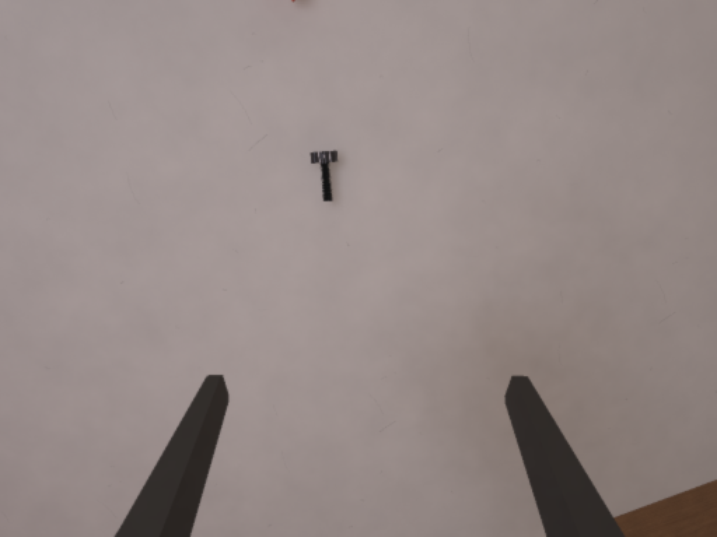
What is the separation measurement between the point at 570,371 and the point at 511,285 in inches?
5.06

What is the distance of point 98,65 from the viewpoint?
341 mm

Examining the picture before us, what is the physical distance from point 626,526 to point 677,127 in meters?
1.697

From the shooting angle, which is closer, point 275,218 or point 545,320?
point 275,218

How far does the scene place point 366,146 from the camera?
1.224 ft

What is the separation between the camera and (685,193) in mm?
406

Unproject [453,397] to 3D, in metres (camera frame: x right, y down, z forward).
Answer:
(0.106, 0.145, 0.451)

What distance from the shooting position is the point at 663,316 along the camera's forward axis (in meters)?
0.442

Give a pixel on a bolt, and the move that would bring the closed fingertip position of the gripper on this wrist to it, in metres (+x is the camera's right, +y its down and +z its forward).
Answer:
[325, 171], offset (-0.032, -0.121, 0.245)

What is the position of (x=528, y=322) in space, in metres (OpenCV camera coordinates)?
(0.182, 0.058, 0.433)

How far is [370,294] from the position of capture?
0.412 meters

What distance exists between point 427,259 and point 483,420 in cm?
20.5

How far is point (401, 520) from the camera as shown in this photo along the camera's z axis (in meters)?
0.493

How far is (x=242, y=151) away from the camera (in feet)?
1.205

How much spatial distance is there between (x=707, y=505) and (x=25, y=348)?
2110 mm

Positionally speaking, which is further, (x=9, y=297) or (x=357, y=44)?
(x=9, y=297)

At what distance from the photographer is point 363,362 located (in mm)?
432

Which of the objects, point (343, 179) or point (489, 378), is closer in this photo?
point (343, 179)
